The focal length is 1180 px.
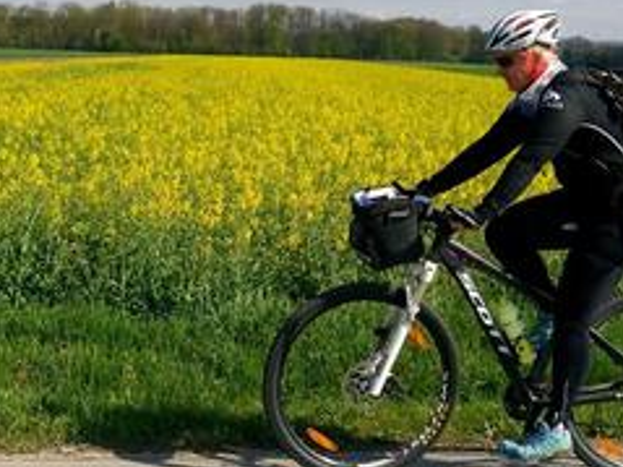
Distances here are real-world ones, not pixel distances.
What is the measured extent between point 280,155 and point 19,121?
5443 millimetres

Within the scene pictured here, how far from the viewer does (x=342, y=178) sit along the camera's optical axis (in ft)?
40.3

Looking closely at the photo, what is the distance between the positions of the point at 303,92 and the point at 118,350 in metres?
22.2

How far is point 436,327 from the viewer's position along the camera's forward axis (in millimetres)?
5490

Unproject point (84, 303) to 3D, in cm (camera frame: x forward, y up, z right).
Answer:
(794, -48, -153)

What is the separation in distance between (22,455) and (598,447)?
99.6 inches

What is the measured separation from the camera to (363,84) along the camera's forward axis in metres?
36.2

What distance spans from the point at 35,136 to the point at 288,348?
1104cm

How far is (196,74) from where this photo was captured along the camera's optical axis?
37.0 m

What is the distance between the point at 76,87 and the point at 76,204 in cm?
1837

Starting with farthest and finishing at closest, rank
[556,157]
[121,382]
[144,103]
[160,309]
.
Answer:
[144,103], [160,309], [121,382], [556,157]

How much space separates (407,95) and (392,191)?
25.1 m

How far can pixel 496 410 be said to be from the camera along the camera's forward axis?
20.2 ft

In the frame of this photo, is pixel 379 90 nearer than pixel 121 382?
No

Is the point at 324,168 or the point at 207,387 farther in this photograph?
the point at 324,168

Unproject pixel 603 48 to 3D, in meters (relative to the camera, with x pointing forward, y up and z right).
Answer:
(38.19, 5.85, 9.07)

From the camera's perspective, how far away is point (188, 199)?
33.1ft

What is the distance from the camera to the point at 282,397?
545 centimetres

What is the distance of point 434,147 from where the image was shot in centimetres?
1555

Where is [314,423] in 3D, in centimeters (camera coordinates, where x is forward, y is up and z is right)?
(557, -87, 0)

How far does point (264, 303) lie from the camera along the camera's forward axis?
794cm

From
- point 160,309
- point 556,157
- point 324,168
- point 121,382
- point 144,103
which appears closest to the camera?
point 556,157

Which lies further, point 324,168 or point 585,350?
point 324,168
